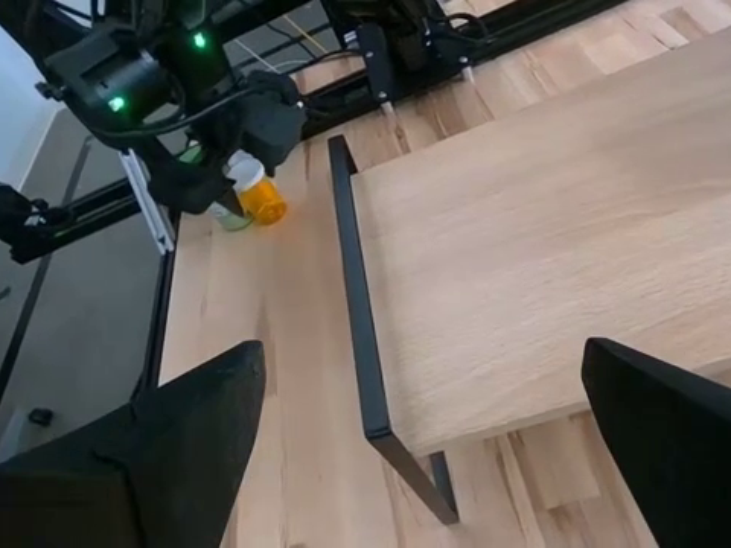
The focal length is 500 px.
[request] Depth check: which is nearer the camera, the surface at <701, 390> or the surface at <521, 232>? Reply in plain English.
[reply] Comparing how far the surface at <701, 390> and the surface at <521, 232> are from the camera, the nearer is the surface at <701, 390>.
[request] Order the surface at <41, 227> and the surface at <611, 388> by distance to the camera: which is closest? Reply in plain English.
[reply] Looking at the surface at <41, 227> and the surface at <611, 388>, what sits nearer the lens is the surface at <611, 388>.
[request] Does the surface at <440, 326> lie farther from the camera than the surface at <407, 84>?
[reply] No.
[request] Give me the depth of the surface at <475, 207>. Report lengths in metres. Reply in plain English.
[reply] From the viewpoint of this photo, the surface at <475, 207> is 0.284 m away.
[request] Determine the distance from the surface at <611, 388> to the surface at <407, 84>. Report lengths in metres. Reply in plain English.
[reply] The direct distance between the surface at <611, 388> and the surface at <407, 84> works out to 0.581 m.
